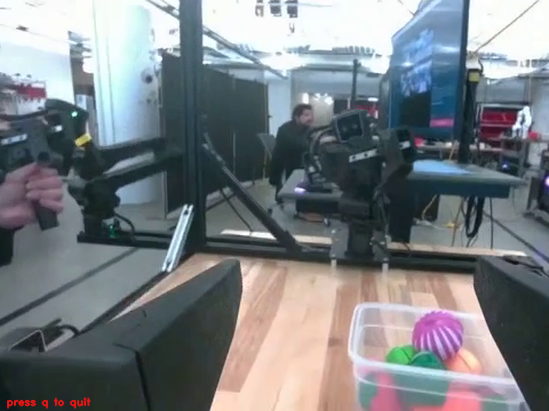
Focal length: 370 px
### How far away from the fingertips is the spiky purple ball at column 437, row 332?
31.9 cm away.

